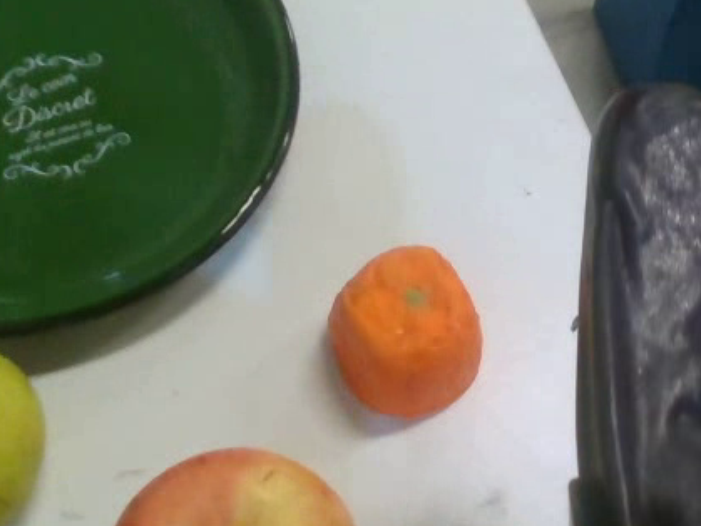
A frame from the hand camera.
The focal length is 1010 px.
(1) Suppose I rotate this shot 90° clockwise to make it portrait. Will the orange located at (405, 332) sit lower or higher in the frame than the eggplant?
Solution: Higher
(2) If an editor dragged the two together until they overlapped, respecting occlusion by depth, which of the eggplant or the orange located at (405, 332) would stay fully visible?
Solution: The eggplant
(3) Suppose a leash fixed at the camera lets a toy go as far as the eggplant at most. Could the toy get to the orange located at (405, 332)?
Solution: No
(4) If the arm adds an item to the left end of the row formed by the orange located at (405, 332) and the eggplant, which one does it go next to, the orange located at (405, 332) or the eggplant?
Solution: The orange
